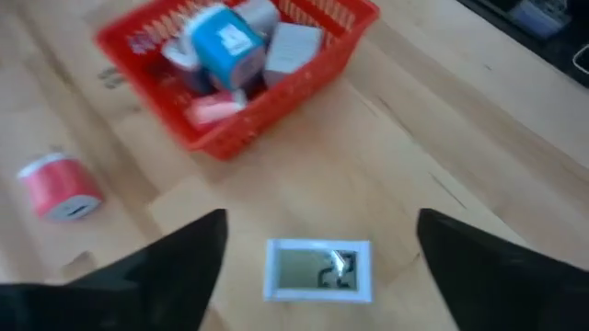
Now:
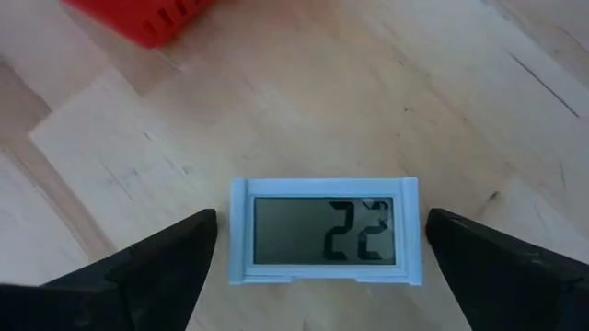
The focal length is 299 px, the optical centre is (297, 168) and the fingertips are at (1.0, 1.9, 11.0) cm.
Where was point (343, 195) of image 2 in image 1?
[329, 250]
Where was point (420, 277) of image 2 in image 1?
[371, 297]
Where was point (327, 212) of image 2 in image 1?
[320, 259]
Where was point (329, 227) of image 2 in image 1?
[321, 268]
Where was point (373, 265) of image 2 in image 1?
[345, 290]
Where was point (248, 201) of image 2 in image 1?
[276, 252]
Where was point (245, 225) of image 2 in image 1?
[274, 265]
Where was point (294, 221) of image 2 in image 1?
[302, 264]
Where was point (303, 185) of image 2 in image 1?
[307, 243]
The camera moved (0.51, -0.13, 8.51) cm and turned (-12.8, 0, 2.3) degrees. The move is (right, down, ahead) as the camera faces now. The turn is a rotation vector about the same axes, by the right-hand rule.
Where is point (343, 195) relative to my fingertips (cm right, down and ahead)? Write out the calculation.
Same point in image 1: (329, 250)
Lens distortion: small
Without the rotation = (329, 250) rotated by (12.8, 0, -2.3) degrees = (330, 180)
Disparity in y = 180 - 195 = -15 px
Pixels from centre = 180 - 168 = 12 px
Depth = (focal length · move down - pixels from centre · move ahead) / disparity = (299 · (-0.13) - 12 · 8.51) / (-15) = (-38.87 - 102.12) / (-15) = -140.99 / (-15) = 9.4 cm
Right of the camera = (x - centre x) · depth / focal length = (343 - 297) · 9.4 / 299 = 1.4 cm
Down from the camera = (y - centre y) · depth / focal length = (195 - 168) · 9.4 / 299 = 0.8 cm
Offset = (right, down, depth) - fingertips = (1.4, 0.8, 9.4) - (1.0, 1.9, 11.0) = (0.4, -1.1, -1.6) cm
Between the fingers? maybe
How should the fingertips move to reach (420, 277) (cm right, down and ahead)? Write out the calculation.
Same point in image 1: (371, 297)
Lens distortion: small
Without the rotation = (371, 297) rotated by (12.8, 0, -2.3) degrees = (370, 221)
Disparity in y = 221 - 277 = -56 px
Pixels from centre = 221 - 168 = 53 px
Depth = (focal length · move down - pixels from centre · move ahead) / disparity = (299 · (-0.13) - 53 · 8.51) / (-56) = (-38.87 - 451.03) / (-56) = -489.9 / (-56) = 8.7 cm
Right of the camera = (x - centre x) · depth / focal length = (420 - 297) · 8.7 / 299 = 3.6 cm
Down from the camera = (y - centre y) · depth / focal length = (277 - 168) · 8.7 / 299 = 3.2 cm
Offset = (right, down, depth) - fingertips = (3.6, 3.2, 8.7) - (1.0, 1.9, 11.0) = (2.6, 1.3, -2.3) cm
Between the fingers? maybe
